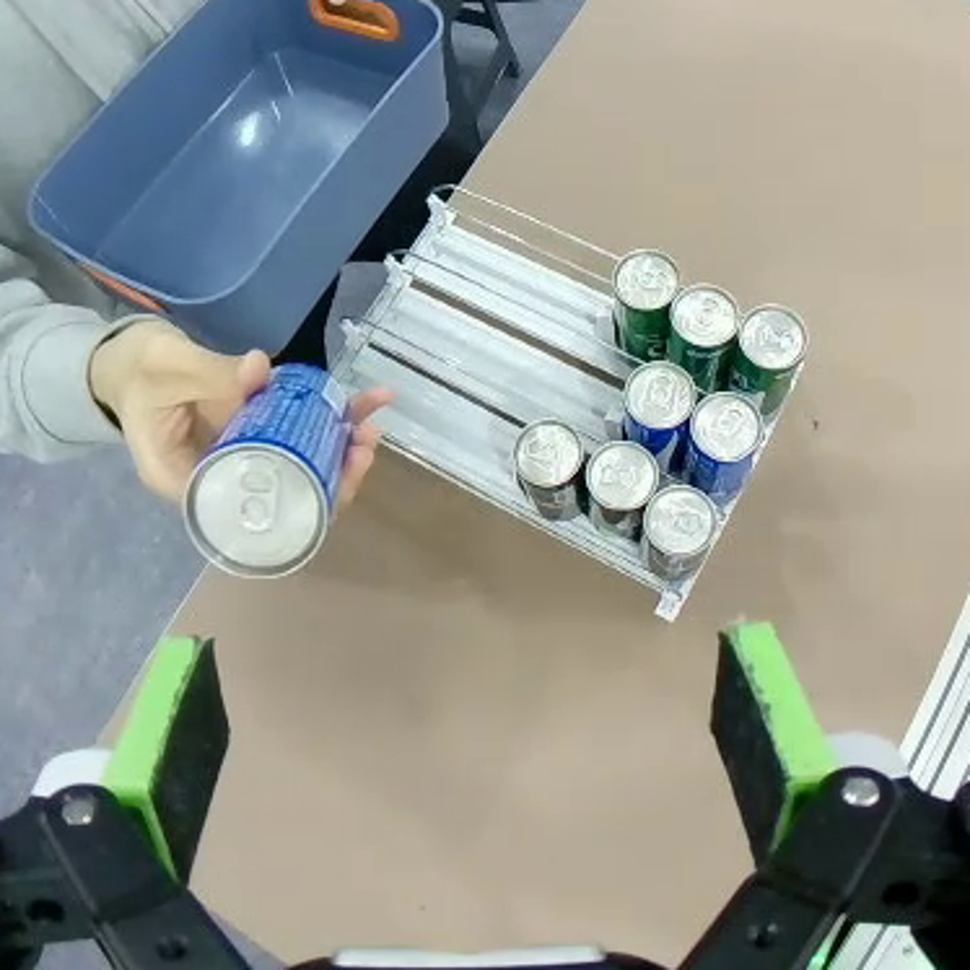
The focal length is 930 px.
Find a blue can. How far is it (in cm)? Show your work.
Location: (730, 429)
Endpoints: (691, 436), (755, 457)
Apparent span = √((755 - 691)² + (457 - 436)²) = 67 px
Actual span ≈ 4.8 cm
Distance = focal length · actual span / apparent span = 930 · 4.8 / 67 = 66.6 cm
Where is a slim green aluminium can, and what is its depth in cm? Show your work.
Location: (706, 312)
Endpoints: (670, 338), (735, 338)
Apparent span = 735 - 670 = 65 px
Actual span ≈ 4.8 cm
Distance = focal length · actual span / apparent span = 930 · 4.8 / 65 = 68.7 cm
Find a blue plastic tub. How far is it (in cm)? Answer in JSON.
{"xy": [221, 188], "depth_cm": 69.0}
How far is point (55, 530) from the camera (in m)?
1.810
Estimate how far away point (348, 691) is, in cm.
74.3
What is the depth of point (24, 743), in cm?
162.7
